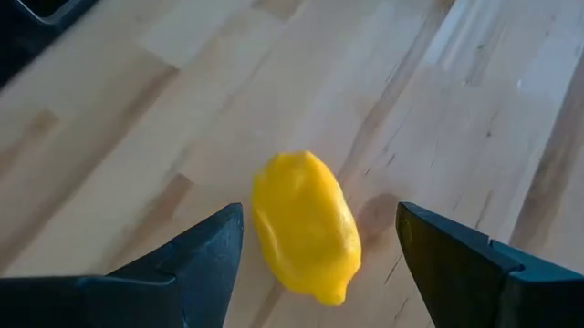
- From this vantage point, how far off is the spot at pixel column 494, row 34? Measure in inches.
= 7.9
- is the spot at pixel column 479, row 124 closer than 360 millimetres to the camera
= yes
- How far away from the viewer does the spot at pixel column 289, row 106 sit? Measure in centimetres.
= 18.7
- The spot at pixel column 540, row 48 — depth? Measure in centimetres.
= 19.6
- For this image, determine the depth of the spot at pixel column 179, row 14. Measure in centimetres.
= 21.5
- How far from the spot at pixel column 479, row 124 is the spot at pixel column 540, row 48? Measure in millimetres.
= 76
